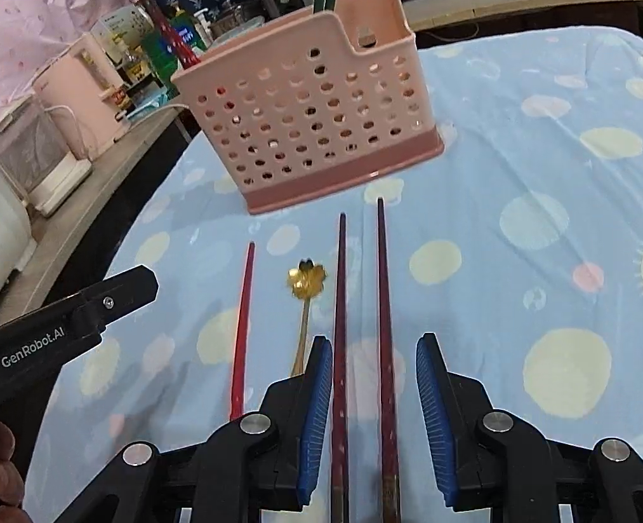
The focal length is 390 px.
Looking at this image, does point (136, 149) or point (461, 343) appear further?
point (136, 149)

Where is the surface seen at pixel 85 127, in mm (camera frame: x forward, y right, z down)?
(685, -505, -271)

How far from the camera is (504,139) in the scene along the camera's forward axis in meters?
0.29

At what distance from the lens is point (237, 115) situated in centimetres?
28.8

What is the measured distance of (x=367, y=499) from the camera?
0.16m

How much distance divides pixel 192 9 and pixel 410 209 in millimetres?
1325

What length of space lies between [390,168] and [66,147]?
705mm

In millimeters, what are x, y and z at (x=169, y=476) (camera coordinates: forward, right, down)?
(71, -34, 45)

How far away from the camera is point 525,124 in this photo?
0.29 meters

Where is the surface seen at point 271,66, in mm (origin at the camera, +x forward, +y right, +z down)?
(257, -39, -139)

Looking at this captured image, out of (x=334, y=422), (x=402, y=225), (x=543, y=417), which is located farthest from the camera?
(x=402, y=225)

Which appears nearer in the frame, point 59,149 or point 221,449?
point 221,449

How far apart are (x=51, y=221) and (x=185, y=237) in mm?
402

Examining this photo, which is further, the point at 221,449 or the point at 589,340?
the point at 589,340

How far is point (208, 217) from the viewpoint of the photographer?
391mm

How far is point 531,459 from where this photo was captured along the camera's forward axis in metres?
0.06

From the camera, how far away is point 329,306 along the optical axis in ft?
0.83

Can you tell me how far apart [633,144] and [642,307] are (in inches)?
6.06

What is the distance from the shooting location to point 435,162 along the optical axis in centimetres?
30.5

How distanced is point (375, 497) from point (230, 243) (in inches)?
9.74

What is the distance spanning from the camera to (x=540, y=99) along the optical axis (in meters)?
0.31

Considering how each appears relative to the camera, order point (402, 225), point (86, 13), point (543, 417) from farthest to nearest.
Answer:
point (86, 13) > point (402, 225) > point (543, 417)

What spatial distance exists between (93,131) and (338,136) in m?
0.66
